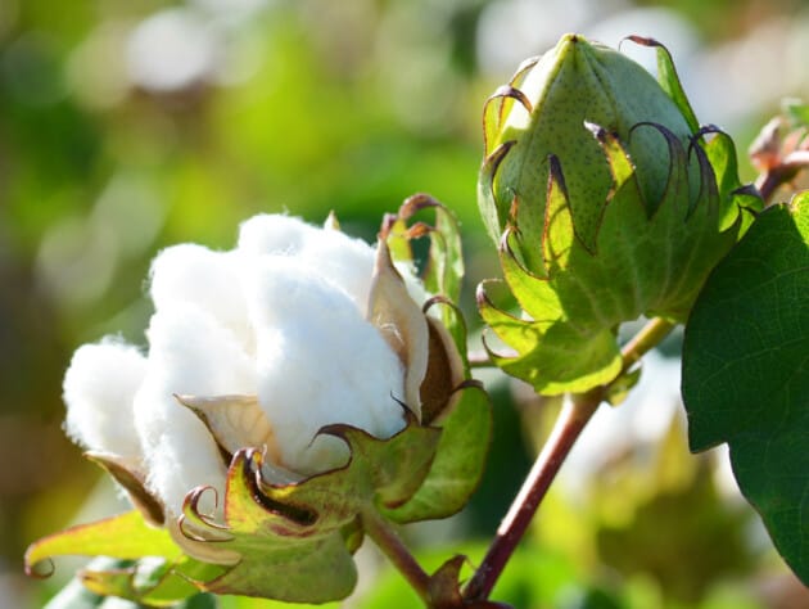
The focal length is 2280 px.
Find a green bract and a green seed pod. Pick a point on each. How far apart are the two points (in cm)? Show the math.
Green bract: pixel (319, 504), depth ≈ 37.0 cm
Green seed pod: pixel (599, 207), depth ≈ 37.2 cm
Gap in the image plane ≈ 6.6 cm
Depth gap = 37.2 − 37.0 = 0.2 cm
Total distance = √(gap in the image plane² + depth gap²) = √(6.6² + 0.2²) = 6.6 cm
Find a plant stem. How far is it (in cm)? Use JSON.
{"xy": [554, 464], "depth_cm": 39.2}
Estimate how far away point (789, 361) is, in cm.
37.6
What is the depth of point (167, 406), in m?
0.369
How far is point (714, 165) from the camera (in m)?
0.387
